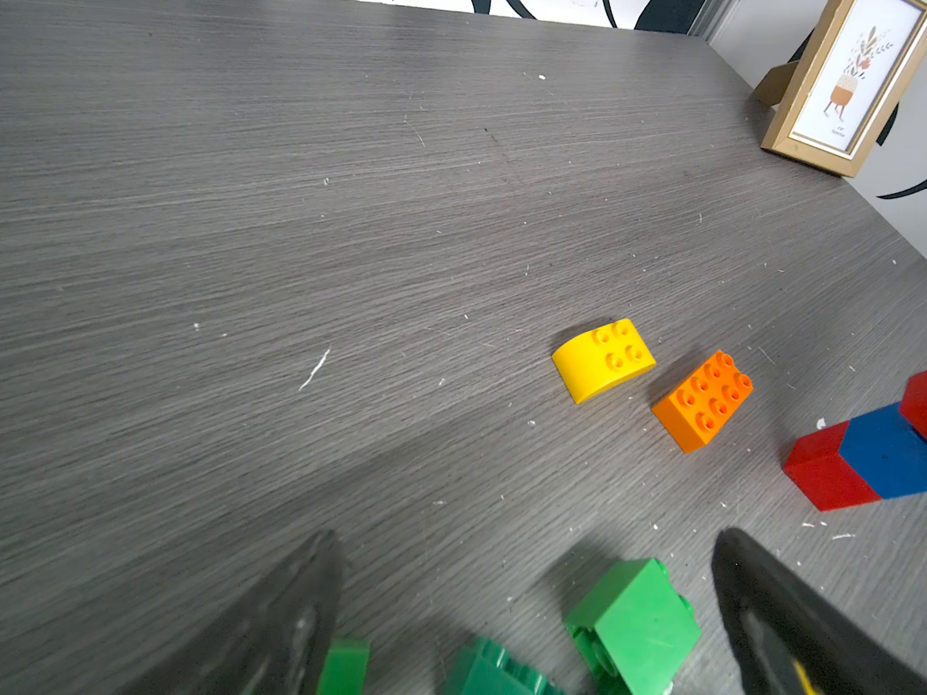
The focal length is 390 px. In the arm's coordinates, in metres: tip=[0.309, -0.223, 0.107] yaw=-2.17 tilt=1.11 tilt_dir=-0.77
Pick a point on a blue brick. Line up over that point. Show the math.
Blue brick: at (894, 451)
Where the gripper would land: (455, 584)
Gap right in the image ≈ 0.212 m
Gap up in the image ≈ 0.054 m
Image right, in the arm's axes = (cos(yaw), sin(yaw)) = (cos(-2.17), sin(-2.17)) = (-0.564, -0.826)
Image up, in the arm's axes = (-sin(yaw), cos(yaw)) = (0.826, -0.564)
Move = gap right × image right + gap up × image up = 0.212 × (-0.564, -0.826) + 0.054 × (0.826, -0.564) = (-0.075, -0.206) m
Target = tip + move = (0.309, -0.223) + (-0.075, -0.206) = (0.234, -0.429) m
Length of the move = √((-0.075)² + (-0.206)²) = 0.219 m
Lined up already (within 0.02 m)? 0.219 ≥ 0.02, so no
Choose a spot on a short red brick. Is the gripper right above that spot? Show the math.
Short red brick: at (821, 473)
Where the gripper would land: (455, 584)
Gap right in the image ≈ 0.214 m
Gap up in the image ≈ 0.055 m
Image right, in the arm's axes = (cos(yaw), sin(yaw)) = (cos(-2.17), sin(-2.17)) = (-0.564, -0.826)
Image up, in the arm's axes = (-sin(yaw), cos(yaw)) = (0.826, -0.564)
Move = gap right × image right + gap up × image up = 0.214 × (-0.564, -0.826) + 0.055 × (0.826, -0.564) = (-0.075, -0.208) m
Target = tip + move = (0.309, -0.223) + (-0.075, -0.208) = (0.234, -0.431) m
Length of the move = √((-0.075)² + (-0.208)²) = 0.221 m
Lined up (within 0.02 m)? 0.221 ≥ 0.02, so no
